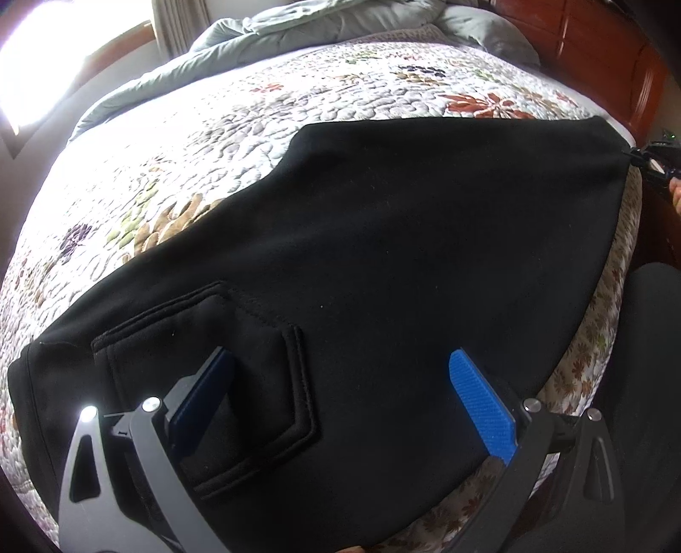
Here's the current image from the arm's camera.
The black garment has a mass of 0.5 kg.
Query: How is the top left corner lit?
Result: It is overexposed by bright light from a window.
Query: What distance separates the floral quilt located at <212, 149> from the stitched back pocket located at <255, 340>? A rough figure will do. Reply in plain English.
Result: I get 234 mm.
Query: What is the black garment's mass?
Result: The black garment's mass is 0.5 kg.
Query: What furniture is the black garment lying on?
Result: Bed
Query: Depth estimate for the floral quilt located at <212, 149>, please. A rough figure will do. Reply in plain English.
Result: Depth: 234 mm.
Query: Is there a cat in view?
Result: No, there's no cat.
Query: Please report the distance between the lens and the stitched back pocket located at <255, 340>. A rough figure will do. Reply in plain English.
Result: It's 109 mm away.
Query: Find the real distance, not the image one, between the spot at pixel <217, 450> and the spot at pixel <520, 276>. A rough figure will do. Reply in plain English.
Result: Looks like 172 mm.
